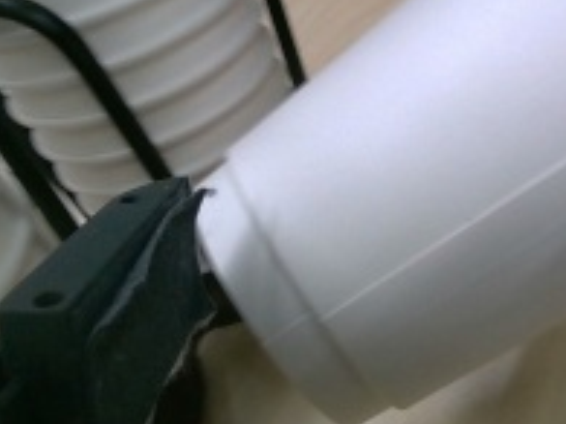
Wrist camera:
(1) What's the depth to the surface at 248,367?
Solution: 8.7 inches
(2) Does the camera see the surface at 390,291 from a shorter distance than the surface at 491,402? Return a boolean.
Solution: true
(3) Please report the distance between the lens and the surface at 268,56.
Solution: 8.8 inches
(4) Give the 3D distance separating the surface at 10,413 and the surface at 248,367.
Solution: 6.2 inches
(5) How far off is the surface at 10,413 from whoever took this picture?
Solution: 2.7 inches
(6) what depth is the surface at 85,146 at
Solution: 7.7 inches
